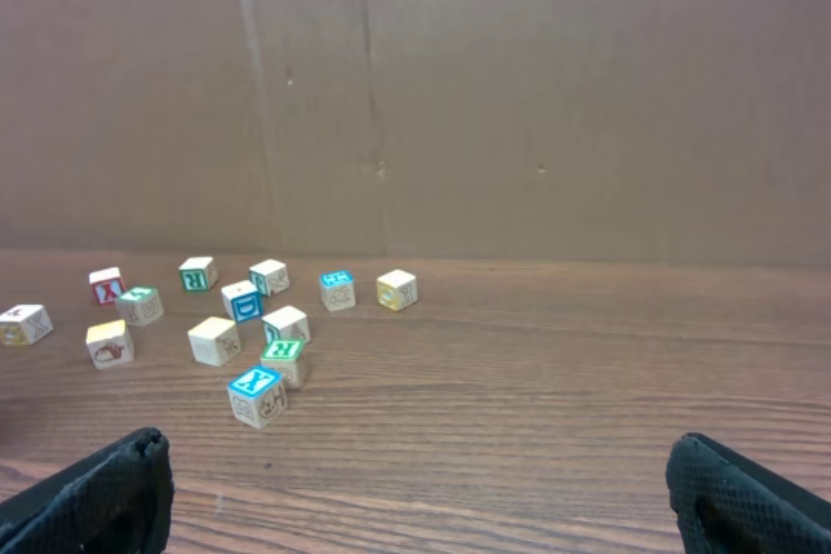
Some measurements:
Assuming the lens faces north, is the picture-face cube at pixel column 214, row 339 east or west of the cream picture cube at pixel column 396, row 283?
west
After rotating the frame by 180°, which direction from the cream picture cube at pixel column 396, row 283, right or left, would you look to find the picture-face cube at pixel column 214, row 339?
right
